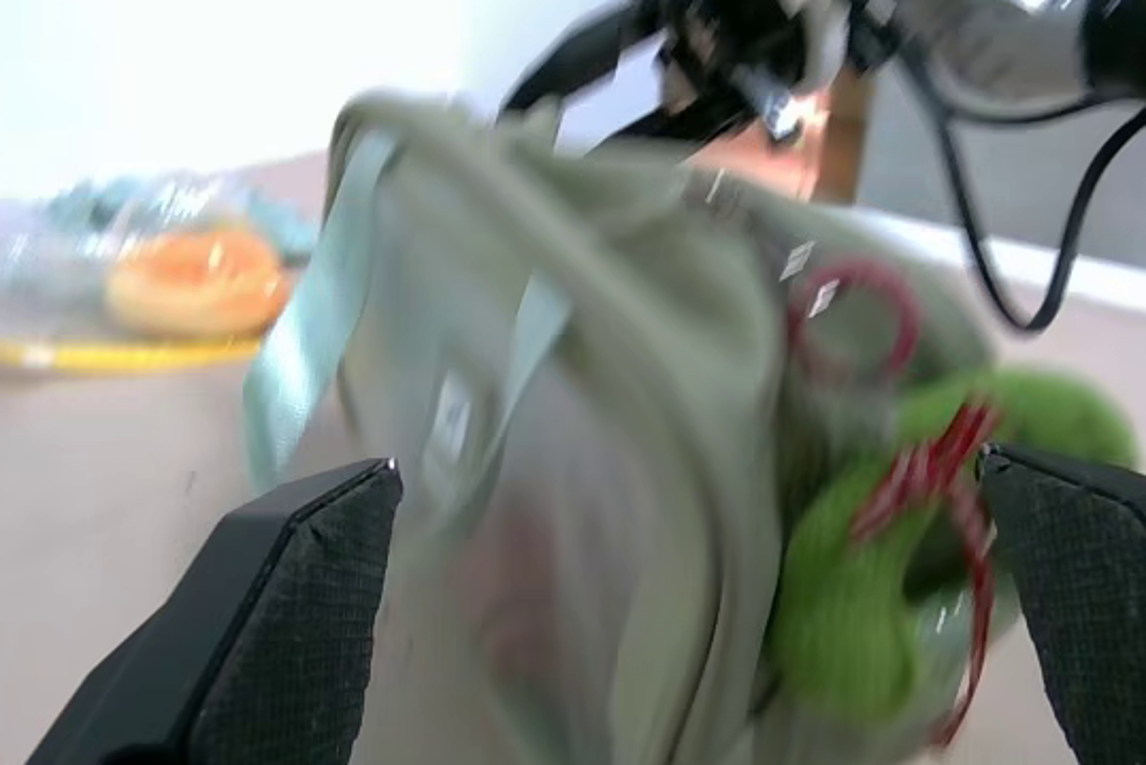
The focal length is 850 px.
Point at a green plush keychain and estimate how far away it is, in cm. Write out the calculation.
Position in the image: (857, 587)
Opposite edges: (784, 681), (1065, 378)
Span in pixels = √((1065 - 784)² + (681 - 378)²) = 413 px
Real span ≈ 7.7 cm
Depth = focal length × real span / span in pixels = 850 × 7.7 / 413 = 15.8 cm
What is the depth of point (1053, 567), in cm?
8.6
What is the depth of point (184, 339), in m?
0.420
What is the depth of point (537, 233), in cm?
16.8
